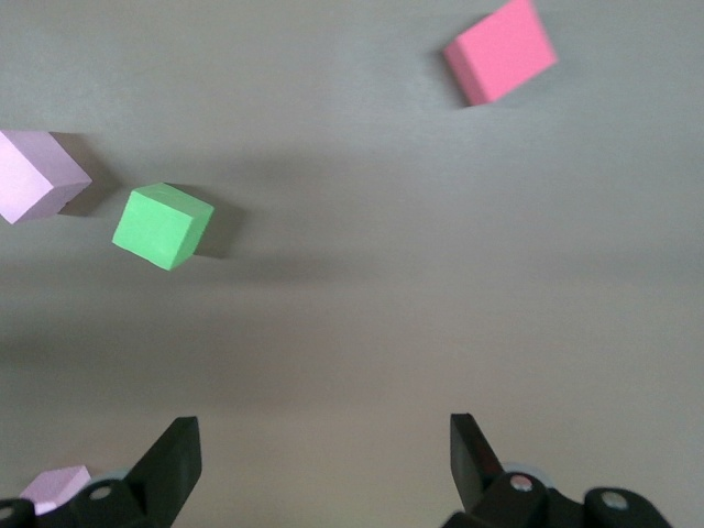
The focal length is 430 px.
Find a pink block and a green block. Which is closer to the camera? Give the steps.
Pink block: at (502, 52), depth ≈ 34.2 cm
Green block: at (162, 224), depth ≈ 39.4 cm
Compare the depths: 34.2 < 39.4
Closer to the camera: pink block
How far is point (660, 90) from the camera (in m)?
0.402
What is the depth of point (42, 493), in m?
0.531
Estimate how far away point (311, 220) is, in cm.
45.0
